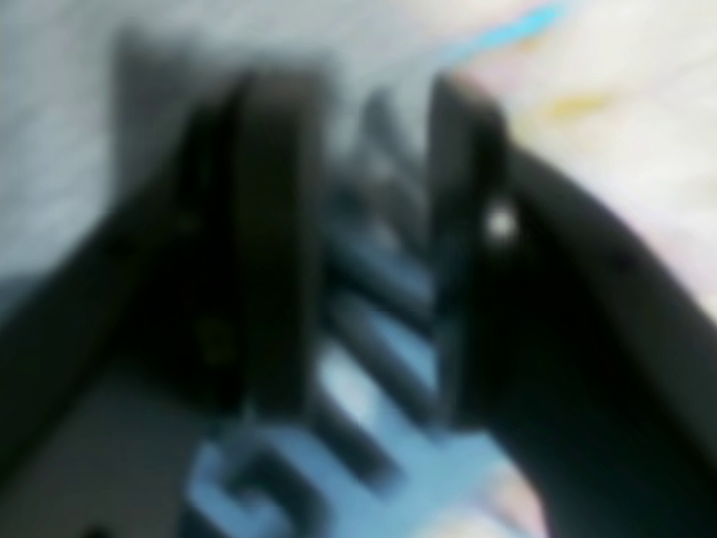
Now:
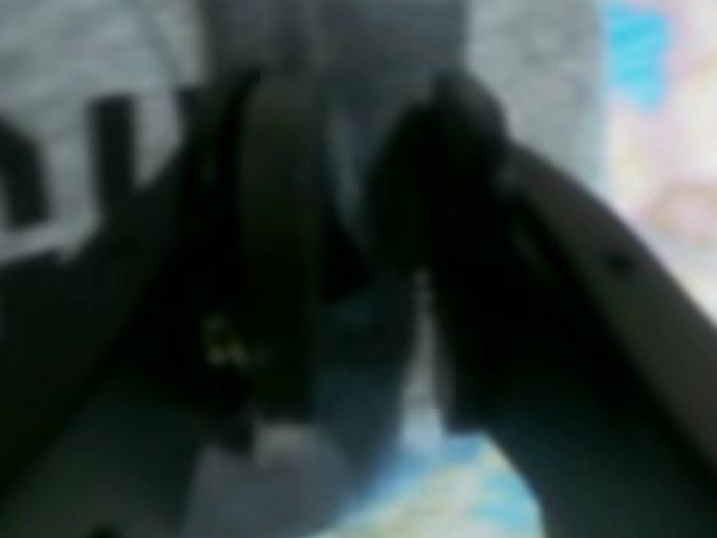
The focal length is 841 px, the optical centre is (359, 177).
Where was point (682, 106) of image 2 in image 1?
hidden
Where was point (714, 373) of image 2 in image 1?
on the gripper
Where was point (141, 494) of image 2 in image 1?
on the gripper
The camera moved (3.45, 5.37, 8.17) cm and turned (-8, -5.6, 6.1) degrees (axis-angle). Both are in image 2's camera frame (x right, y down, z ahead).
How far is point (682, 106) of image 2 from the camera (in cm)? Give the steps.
Same point in image 1: hidden, so can't triangulate
Depth by eye: about 11.0 cm
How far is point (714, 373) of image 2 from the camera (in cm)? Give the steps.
Same point in image 1: it moves with the camera, so can't triangulate
Depth by eye: about 6.7 cm
